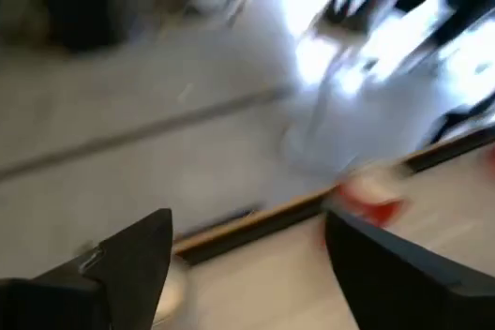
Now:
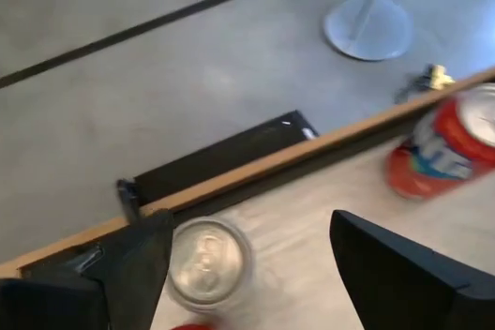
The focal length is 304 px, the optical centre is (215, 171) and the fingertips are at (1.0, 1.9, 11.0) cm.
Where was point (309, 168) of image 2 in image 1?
[262, 231]
